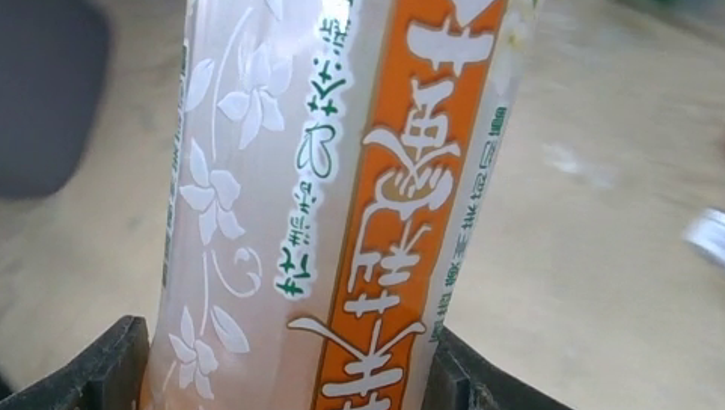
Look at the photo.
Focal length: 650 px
What's the depth to the point at 183,406? Reply in plain English.
Answer:
From where the picture was taken, the point at 183,406 is about 4.1 inches away.
Please tell me the depth of the point at 686,18 as seen from the camera. Reply in plain English.
Answer:
Looking through the camera, the point at 686,18 is about 14.1 inches away.
Which is closest to the camera between the point at 210,232 and the point at 724,397? Reply in plain English.
Answer:
The nearer to the camera, of the point at 210,232 and the point at 724,397, is the point at 210,232.
Compute the depth of the point at 724,332 in camera coordinates. Reply in plain English.
Answer:
The point at 724,332 is at a depth of 12.7 inches.
From where this photo was taken, how far away is the point at 357,368? Reply in plain English.
Answer:
The depth of the point at 357,368 is 3.9 inches.
camera to the point at 85,55 distance pls
Reply in plain English.
Answer:
Looking through the camera, the point at 85,55 is about 22.1 inches away.
Distance, the point at 357,368 to the point at 724,397? Reply in plain English.
Answer:
The estimated distance from the point at 724,397 to the point at 357,368 is 11.0 inches.
